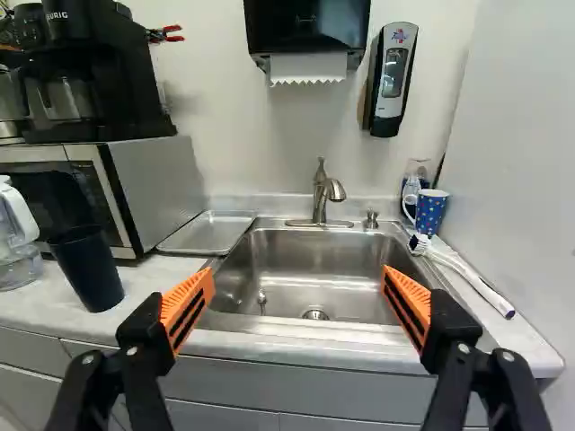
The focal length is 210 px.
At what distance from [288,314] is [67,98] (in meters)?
0.860

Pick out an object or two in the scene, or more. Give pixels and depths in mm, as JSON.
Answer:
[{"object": "microwave", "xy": [159, 185], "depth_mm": 629}, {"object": "tray", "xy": [208, 234], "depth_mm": 736}]

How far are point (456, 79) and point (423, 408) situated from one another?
89.0cm

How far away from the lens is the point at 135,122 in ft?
1.886

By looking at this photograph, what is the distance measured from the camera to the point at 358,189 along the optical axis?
86.5 centimetres

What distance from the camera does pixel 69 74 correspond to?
0.515 meters

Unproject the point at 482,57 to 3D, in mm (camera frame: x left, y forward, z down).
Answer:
(-498, 553, -451)

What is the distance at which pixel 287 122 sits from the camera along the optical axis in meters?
0.789

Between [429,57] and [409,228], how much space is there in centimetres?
54.6

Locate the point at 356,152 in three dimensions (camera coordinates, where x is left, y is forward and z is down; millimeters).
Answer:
(-228, 808, -275)

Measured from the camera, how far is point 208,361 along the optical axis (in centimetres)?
38.8

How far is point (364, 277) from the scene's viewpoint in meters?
0.791

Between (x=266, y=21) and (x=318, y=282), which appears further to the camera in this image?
(x=318, y=282)

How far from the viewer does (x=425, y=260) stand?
1.968ft

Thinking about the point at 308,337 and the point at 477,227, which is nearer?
the point at 308,337

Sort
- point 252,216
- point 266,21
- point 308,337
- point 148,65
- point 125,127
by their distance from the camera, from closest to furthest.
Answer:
point 308,337
point 266,21
point 125,127
point 148,65
point 252,216

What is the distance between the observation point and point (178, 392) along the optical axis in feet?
1.467

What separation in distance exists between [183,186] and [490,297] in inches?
35.41
